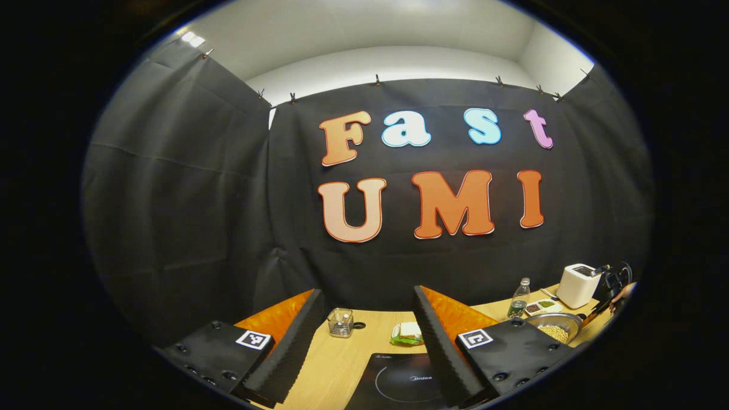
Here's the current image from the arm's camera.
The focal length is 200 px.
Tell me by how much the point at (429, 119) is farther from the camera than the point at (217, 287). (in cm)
22.6cm.

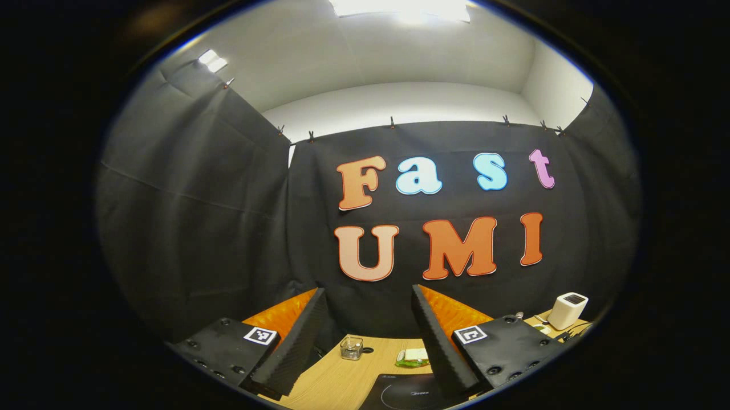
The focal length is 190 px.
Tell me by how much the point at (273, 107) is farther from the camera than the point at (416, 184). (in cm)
142.6cm.

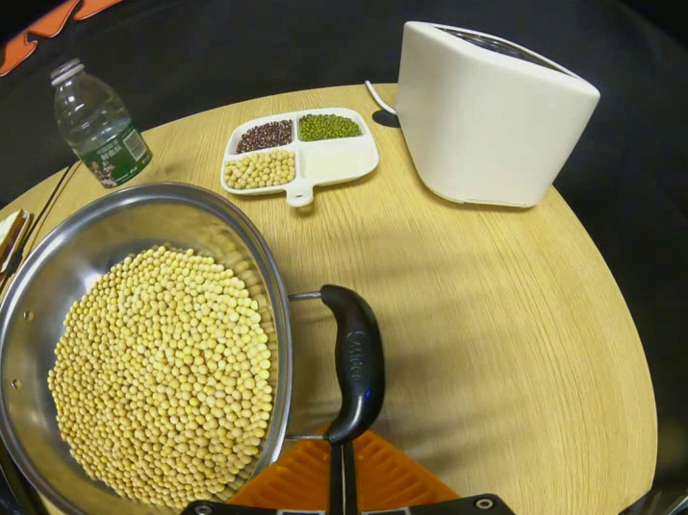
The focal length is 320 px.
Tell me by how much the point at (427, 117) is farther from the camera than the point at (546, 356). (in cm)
4.6cm.

